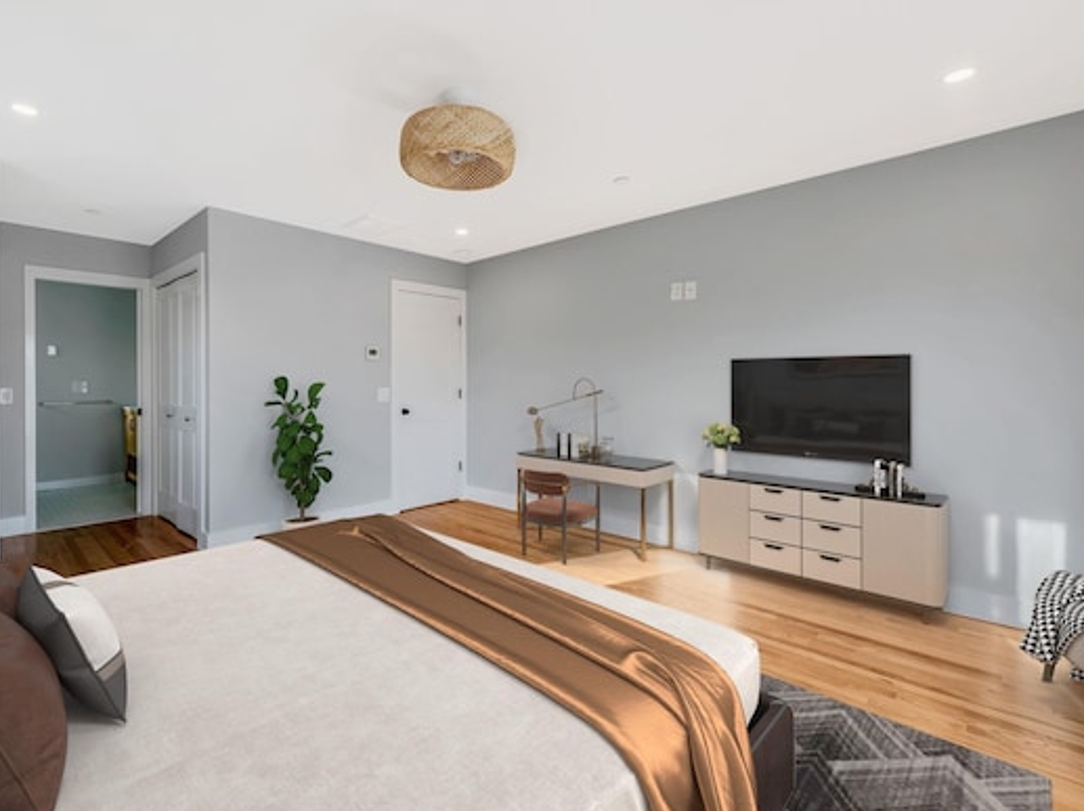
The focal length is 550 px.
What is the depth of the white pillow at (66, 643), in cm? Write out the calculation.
Edges: (26, 569), (126, 716)
Physical span ≈ 37.6 cm
Span in pixels = √((126 − 26)² + (716 − 569)²) = 178 px
Distance from the camera = focal length × physical span / span in pixels = 550 × 37.6 / 178 = 116.2 cm
